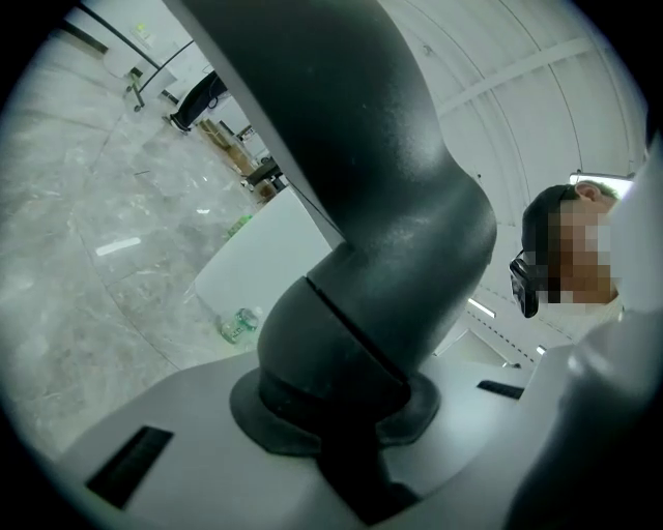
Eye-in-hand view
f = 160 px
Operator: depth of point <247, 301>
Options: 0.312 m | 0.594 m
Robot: 0.594 m
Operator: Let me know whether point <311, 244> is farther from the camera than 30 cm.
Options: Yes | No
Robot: Yes
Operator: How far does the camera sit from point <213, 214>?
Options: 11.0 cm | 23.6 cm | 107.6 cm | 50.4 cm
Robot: 107.6 cm
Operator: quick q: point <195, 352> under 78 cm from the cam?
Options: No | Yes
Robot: Yes
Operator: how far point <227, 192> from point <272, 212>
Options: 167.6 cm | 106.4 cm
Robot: 167.6 cm
